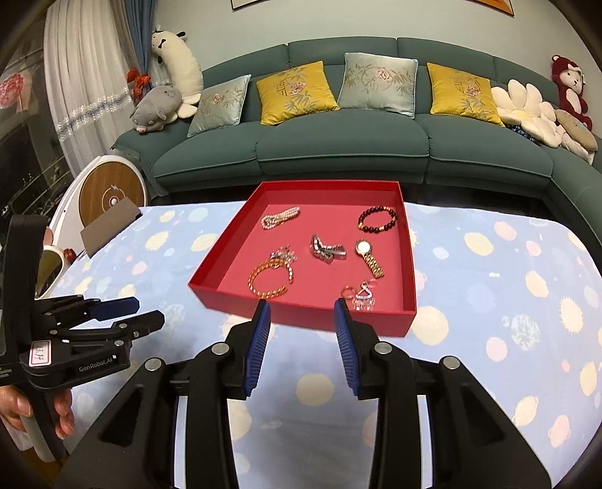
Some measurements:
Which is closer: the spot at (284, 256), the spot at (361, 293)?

The spot at (361, 293).

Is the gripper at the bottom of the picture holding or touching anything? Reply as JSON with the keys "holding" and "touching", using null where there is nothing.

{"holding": null, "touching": null}

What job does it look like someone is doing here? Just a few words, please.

Sorting or picking up jewelry

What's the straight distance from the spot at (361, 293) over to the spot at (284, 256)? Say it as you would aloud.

Twelve centimetres.

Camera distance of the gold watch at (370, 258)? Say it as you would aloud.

Twenty-nine centimetres.

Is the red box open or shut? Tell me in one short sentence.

The red box is open.

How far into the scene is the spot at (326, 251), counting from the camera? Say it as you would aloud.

Thirty centimetres.

